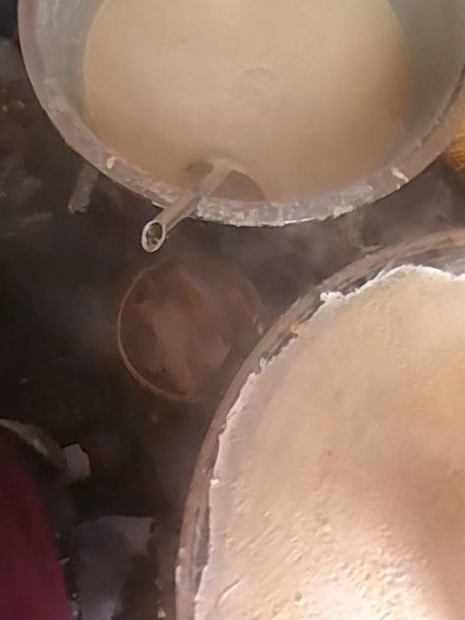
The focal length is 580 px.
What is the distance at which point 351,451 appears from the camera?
0.522 meters

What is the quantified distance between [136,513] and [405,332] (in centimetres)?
79.1

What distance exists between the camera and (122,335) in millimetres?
1046

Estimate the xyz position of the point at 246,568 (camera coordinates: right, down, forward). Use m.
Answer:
(0.012, 0.212, 0.505)

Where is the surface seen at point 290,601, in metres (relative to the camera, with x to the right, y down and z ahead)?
(0.047, 0.234, 0.499)

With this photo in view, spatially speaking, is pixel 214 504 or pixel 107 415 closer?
pixel 214 504

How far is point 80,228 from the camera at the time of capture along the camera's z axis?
1269 mm

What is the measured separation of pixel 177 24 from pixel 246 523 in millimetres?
653

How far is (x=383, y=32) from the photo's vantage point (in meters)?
0.790

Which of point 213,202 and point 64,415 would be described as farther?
point 64,415

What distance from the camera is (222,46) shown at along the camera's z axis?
2.588 ft

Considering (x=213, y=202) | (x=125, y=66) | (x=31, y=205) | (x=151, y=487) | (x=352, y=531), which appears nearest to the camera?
(x=352, y=531)

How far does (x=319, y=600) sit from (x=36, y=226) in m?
1.047

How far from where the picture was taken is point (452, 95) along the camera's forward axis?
651 millimetres

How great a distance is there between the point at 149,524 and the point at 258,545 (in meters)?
0.718

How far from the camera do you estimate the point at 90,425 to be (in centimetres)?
119.6

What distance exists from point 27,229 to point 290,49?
31.05 inches

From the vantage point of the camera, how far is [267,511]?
1.688 ft

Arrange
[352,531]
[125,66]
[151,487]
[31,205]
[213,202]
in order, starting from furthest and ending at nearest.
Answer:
[31,205] → [151,487] → [125,66] → [213,202] → [352,531]

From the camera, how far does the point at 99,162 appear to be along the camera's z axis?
0.613 metres

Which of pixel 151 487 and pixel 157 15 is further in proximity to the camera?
pixel 151 487

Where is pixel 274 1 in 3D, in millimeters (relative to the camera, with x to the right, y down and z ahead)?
(61, -448, 793)

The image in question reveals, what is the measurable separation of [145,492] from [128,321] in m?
0.356
